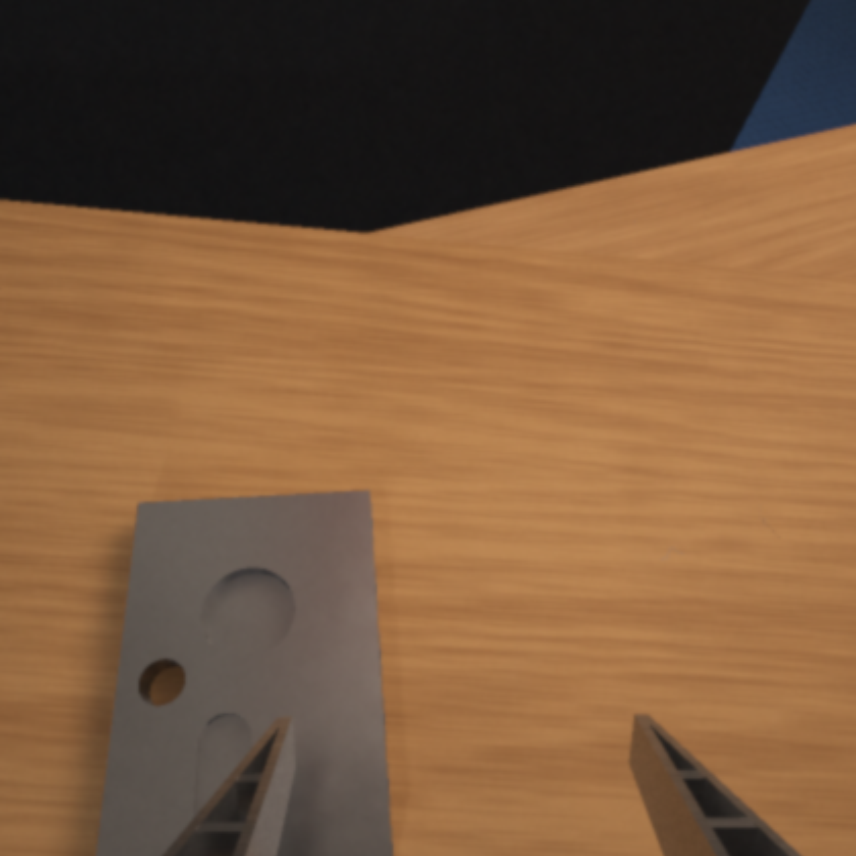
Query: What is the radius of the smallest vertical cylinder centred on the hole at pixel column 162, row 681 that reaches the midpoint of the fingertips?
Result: 82 millimetres.
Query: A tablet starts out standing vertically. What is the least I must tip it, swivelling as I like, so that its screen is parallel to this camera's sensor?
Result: 58 deg.
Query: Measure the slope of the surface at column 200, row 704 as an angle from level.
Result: 0 deg.
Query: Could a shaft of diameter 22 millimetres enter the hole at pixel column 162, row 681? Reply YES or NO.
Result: NO.
